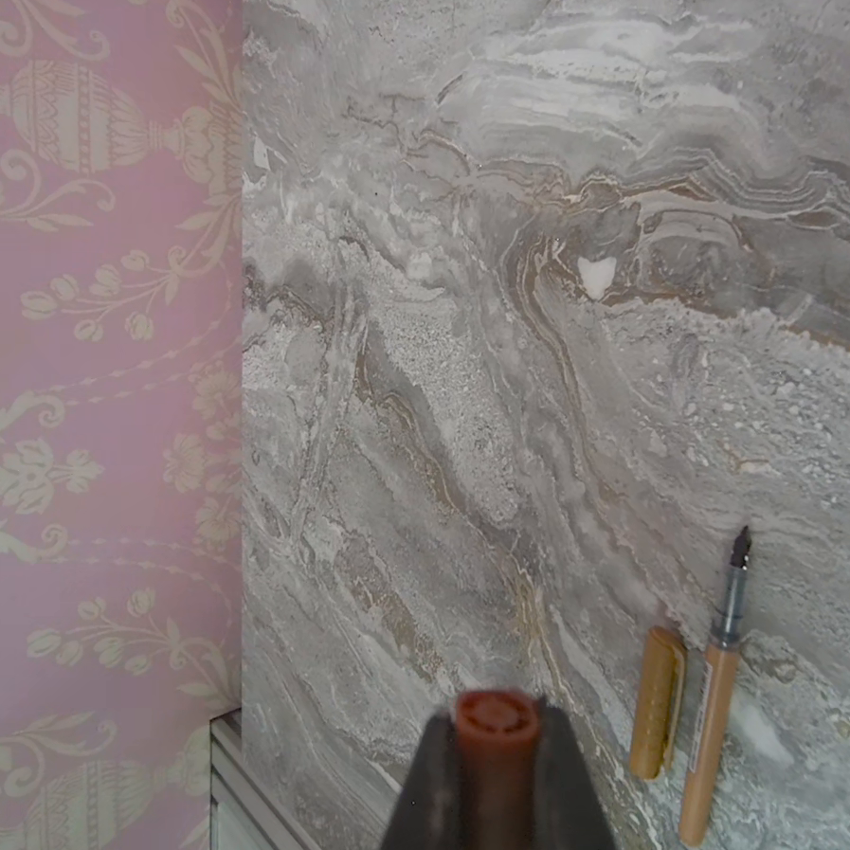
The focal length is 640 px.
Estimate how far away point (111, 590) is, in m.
0.566
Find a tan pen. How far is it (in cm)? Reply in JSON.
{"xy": [722, 651], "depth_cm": 23.8}
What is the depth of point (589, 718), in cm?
29.7
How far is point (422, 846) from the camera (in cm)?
6.8
